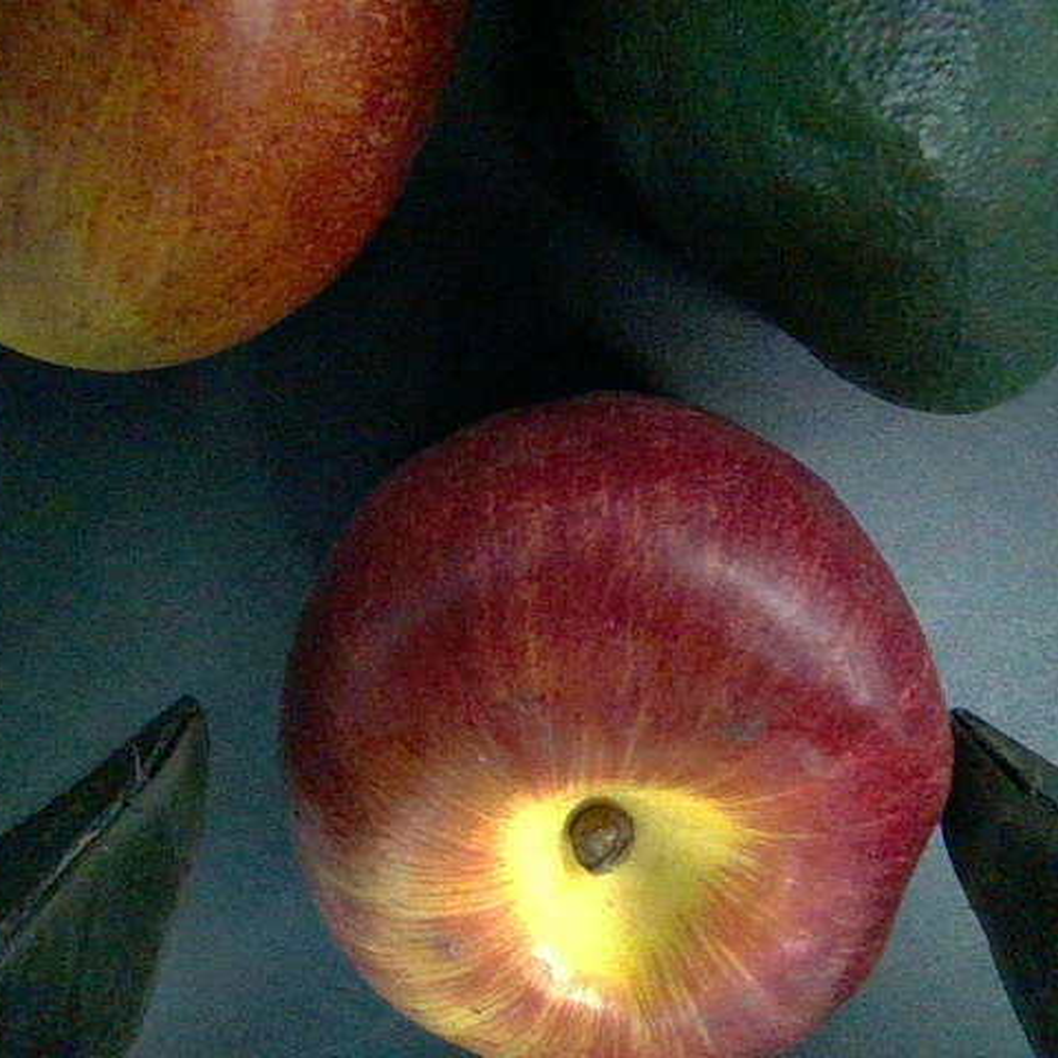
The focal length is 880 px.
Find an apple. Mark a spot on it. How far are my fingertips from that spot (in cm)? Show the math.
Where the fingertips would meet: pixel (565, 736), depth: about 10.0 cm
Apple: pixel (618, 715), depth: about 7.9 cm
Ahead = object depth - fingertip depth = 7.9 - 10.0 = -2.1 cm
Right of the fingertips: about 0.3 cm
Down from the fingertips: about -0.7 cm
Total distance = sqrt(ahead^2 + right^2 + down^2) = sqrt((-2.1)^2 + 0.3^2 + (-0.7)^2) = 2.2 cm
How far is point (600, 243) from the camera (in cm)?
13.5
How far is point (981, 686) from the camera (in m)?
0.154
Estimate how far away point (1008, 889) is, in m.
0.086
